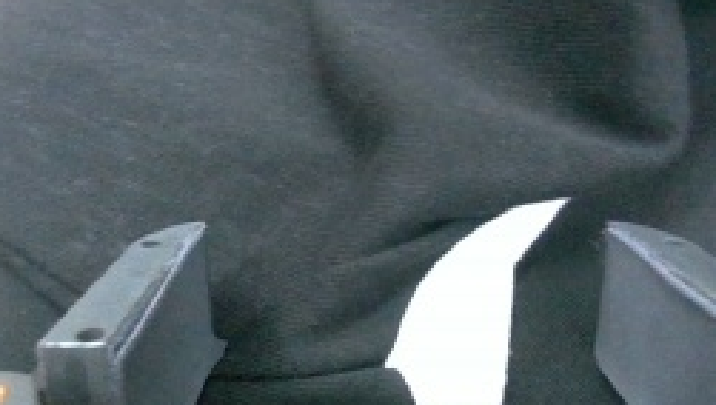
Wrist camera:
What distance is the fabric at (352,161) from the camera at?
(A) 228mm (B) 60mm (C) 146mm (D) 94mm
(C) 146mm
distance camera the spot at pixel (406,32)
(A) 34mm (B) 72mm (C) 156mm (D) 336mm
(C) 156mm
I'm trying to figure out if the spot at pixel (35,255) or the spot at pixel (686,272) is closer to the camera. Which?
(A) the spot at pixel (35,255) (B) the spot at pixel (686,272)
(B) the spot at pixel (686,272)
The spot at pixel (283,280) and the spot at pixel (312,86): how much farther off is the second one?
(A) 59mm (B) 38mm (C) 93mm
(B) 38mm
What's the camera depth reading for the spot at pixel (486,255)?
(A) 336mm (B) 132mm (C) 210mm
(B) 132mm
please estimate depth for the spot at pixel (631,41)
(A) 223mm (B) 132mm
(B) 132mm
